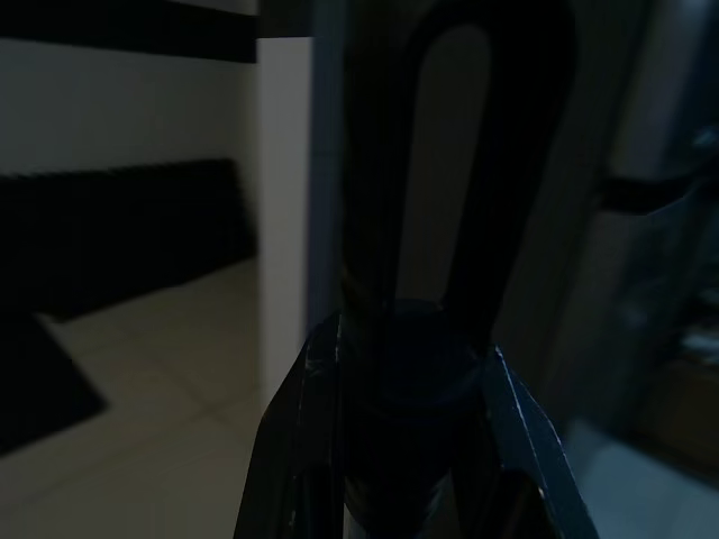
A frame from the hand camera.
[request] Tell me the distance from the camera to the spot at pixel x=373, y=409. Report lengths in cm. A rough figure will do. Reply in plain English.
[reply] Maybe 7 centimeters.
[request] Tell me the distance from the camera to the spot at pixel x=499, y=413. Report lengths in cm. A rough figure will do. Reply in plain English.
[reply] Maybe 7 centimeters.
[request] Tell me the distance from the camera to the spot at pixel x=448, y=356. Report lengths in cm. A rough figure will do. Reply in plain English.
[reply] Maybe 7 centimeters.
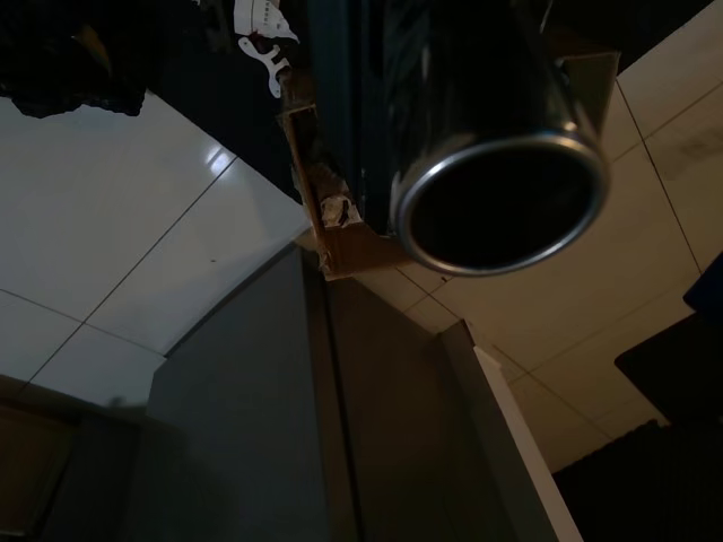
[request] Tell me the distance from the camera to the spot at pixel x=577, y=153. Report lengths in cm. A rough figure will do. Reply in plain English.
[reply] Maybe 7 centimeters.
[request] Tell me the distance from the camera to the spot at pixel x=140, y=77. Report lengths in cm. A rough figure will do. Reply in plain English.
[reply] Maybe 55 centimeters.
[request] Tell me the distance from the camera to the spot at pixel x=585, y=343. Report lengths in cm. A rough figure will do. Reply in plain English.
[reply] Maybe 150 centimeters.
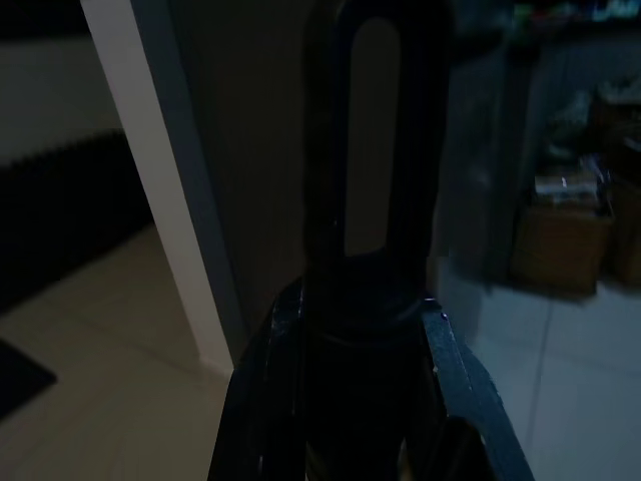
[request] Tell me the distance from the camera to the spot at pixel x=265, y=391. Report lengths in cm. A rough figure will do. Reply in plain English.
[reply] Maybe 7 centimeters.
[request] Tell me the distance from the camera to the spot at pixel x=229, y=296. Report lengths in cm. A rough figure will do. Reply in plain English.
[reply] Maybe 101 centimeters.
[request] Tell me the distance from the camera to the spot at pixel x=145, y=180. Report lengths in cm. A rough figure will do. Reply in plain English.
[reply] Maybe 90 centimeters.
